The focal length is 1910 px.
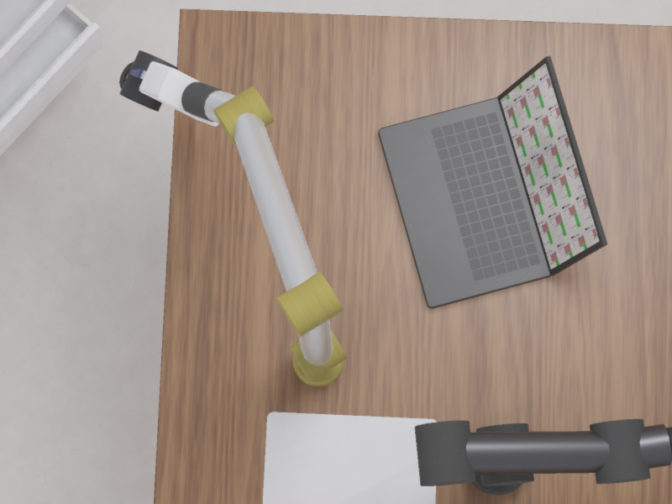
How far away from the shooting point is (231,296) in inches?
122.56

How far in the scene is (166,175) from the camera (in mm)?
3909

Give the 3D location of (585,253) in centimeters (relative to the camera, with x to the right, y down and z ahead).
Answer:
(39.0, 0.2, 299.2)

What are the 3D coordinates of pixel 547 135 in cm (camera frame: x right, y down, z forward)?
(33.5, -18.5, 303.2)

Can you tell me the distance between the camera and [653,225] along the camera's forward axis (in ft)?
10.290

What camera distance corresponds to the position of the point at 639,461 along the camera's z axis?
109.47 inches

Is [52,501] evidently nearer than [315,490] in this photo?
No

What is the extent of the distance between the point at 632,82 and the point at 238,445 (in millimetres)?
887

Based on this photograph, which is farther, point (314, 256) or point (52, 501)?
point (52, 501)

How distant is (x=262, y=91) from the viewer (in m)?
3.177

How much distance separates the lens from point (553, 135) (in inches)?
118.62

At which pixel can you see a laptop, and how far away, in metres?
[493,191], 3.133 metres

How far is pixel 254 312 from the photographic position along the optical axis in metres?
3.108

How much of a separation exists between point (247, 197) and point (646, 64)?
27.62 inches

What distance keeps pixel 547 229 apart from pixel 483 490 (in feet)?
1.419

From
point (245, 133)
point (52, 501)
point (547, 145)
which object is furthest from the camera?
point (52, 501)

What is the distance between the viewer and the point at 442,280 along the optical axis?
3.106 m

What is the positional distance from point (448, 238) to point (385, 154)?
0.570 ft
